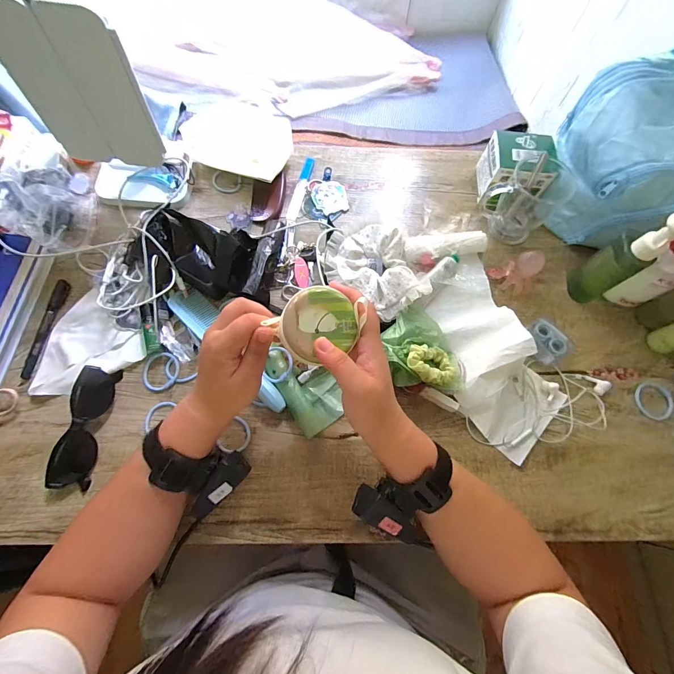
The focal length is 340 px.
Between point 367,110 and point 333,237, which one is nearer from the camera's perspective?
point 333,237

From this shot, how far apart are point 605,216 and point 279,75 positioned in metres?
0.77

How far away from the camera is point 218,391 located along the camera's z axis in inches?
12.49

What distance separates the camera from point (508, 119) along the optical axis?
2.809ft

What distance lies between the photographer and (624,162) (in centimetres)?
40.0

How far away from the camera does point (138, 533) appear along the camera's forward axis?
13.35 inches

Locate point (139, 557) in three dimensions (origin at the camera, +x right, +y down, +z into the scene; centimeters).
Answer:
(-19.9, 22.2, 34.1)

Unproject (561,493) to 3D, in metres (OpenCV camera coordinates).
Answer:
(0.274, 0.191, 0.413)

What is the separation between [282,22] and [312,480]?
1070 millimetres

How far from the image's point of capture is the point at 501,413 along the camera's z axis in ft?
1.43

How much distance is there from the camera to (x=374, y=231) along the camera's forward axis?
18.36 inches

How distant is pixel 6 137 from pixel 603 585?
1.81 m

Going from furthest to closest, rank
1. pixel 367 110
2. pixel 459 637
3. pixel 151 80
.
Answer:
pixel 367 110 → pixel 151 80 → pixel 459 637

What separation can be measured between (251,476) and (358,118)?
0.84 meters

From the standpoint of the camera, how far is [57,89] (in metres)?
0.39

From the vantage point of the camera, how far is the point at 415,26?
986 millimetres

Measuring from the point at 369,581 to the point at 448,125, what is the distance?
3.221 feet

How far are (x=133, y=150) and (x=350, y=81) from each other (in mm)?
657

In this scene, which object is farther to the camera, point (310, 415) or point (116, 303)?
point (116, 303)

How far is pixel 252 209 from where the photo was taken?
0.54 m

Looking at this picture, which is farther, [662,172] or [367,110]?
[367,110]

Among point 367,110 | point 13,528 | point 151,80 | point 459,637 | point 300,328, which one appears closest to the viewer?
point 300,328

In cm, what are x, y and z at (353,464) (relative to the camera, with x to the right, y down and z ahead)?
(2.0, 15.6, 41.4)
